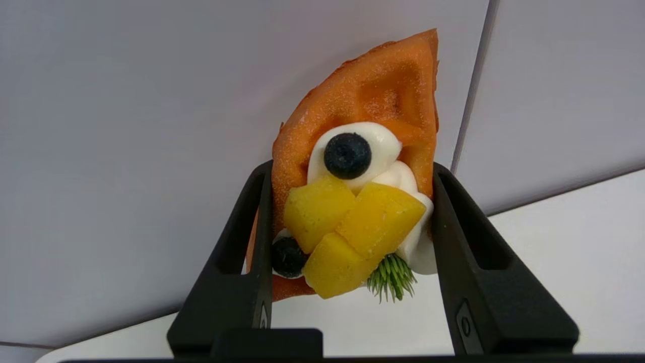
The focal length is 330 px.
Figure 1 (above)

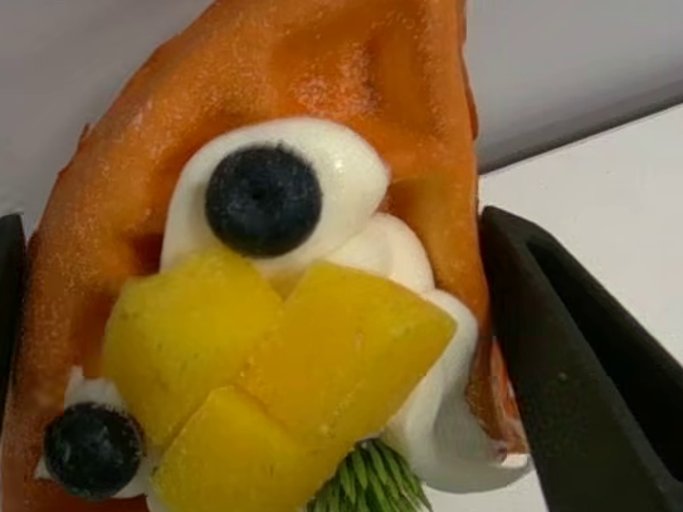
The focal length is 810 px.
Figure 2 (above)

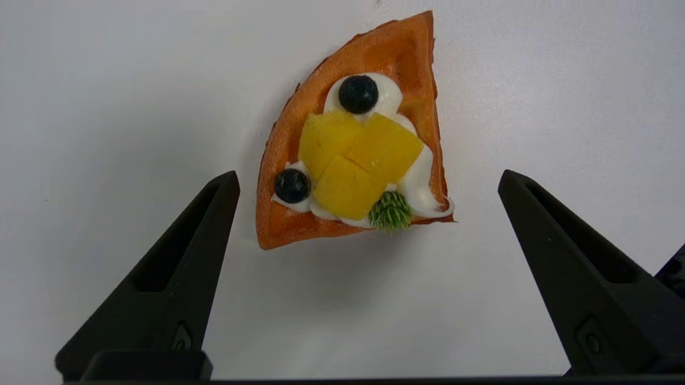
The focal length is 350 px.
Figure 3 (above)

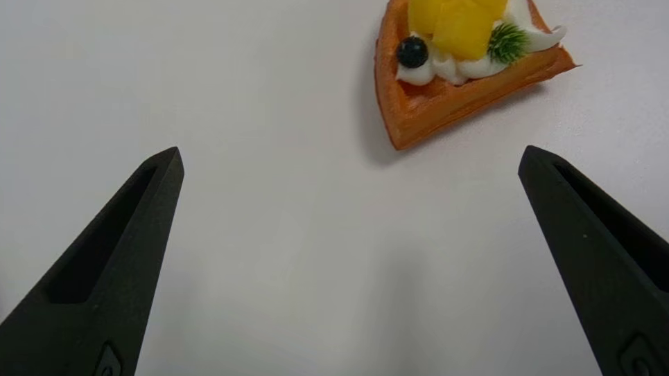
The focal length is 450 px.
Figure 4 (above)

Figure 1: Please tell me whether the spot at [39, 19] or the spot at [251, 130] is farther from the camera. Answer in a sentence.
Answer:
My answer is the spot at [251, 130].
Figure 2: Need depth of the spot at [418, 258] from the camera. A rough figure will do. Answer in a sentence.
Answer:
Its depth is about 11 centimeters.
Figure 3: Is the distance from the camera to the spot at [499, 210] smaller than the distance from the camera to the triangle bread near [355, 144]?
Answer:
No.
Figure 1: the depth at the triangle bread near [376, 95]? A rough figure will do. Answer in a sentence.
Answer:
The triangle bread near [376, 95] sits about 11 centimeters away.
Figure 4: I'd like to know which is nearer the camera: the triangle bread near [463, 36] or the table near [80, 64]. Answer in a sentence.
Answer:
The triangle bread is closer to the camera.
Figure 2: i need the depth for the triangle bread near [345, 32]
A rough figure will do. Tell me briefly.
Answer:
10 centimeters.
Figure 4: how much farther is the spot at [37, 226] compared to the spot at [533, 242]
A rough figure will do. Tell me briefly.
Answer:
By about 5 centimeters.
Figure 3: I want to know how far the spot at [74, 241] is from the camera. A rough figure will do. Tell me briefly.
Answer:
Close to 17 centimeters.
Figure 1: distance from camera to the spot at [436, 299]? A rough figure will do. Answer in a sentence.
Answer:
It's about 27 centimeters away.
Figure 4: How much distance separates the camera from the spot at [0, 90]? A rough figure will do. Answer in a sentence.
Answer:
I'd estimate 27 centimeters.
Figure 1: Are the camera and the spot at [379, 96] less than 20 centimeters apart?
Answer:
Yes.
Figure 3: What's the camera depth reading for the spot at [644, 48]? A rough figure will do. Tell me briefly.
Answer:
Maybe 16 centimeters.
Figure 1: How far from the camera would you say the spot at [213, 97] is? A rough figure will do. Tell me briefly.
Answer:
Depth: 15 centimeters.
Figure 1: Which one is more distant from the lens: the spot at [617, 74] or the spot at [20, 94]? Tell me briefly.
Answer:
Farther: the spot at [617, 74]
